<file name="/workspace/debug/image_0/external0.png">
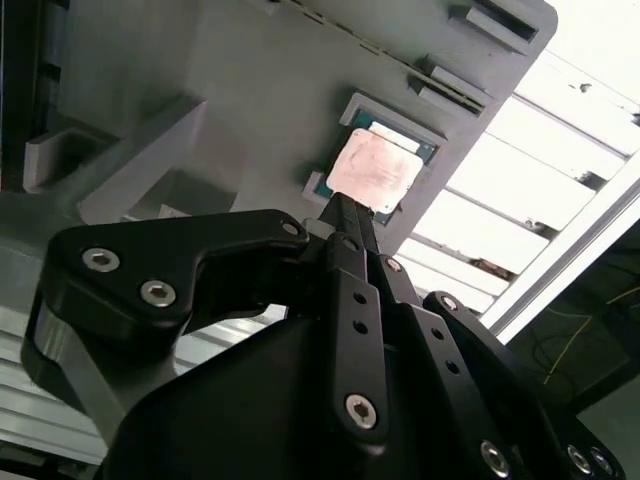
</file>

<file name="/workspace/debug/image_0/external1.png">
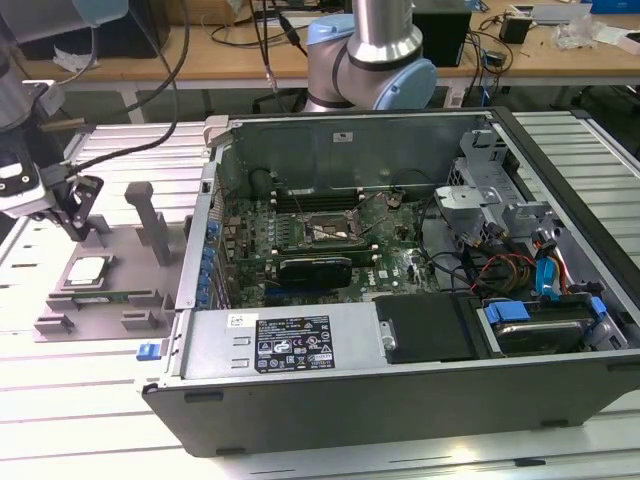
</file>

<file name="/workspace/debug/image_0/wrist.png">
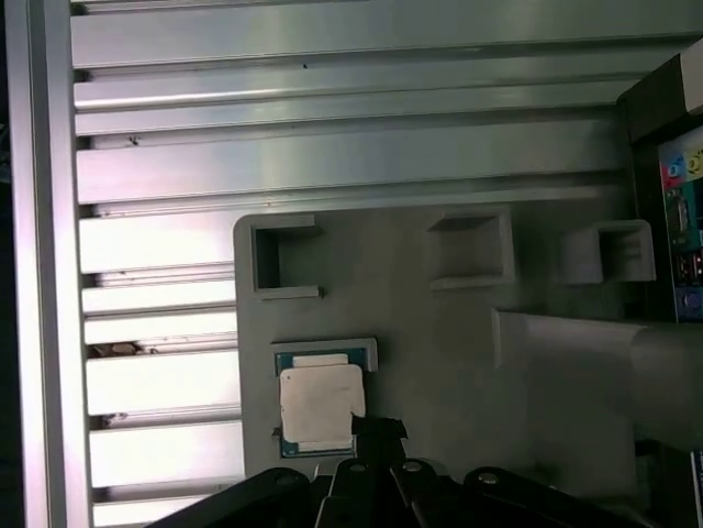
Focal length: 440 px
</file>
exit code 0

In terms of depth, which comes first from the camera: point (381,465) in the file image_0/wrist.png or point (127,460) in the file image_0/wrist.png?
Point (381,465) in the file image_0/wrist.png is in front.
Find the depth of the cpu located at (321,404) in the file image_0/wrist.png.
Somewhere near 22.4 centimeters.
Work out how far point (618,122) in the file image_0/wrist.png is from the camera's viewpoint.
Around 25.2 centimeters.
